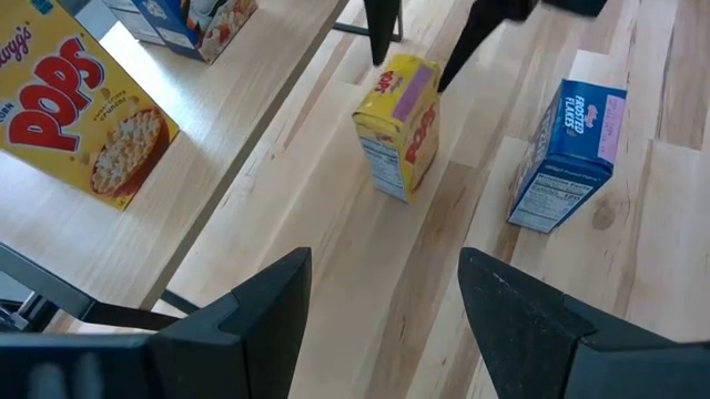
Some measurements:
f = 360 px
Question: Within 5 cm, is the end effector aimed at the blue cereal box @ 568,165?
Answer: no

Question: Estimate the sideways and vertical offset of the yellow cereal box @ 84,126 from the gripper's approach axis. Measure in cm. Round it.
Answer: The gripper should go 16 cm left and 3 cm up.

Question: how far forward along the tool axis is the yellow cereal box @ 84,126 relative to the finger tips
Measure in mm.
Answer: Roughly 105 mm.

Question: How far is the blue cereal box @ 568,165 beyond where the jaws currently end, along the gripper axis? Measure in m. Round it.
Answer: 0.13 m more.

